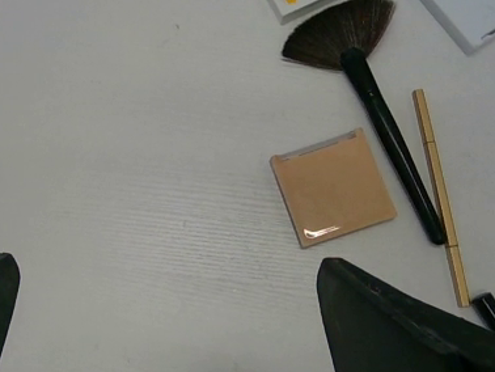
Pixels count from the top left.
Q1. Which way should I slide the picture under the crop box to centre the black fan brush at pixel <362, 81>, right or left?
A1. Left

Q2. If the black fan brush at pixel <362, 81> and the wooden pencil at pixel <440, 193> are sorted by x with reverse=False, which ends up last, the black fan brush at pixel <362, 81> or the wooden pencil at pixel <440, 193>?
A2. The wooden pencil

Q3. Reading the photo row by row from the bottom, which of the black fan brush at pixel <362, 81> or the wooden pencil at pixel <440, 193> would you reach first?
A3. The wooden pencil

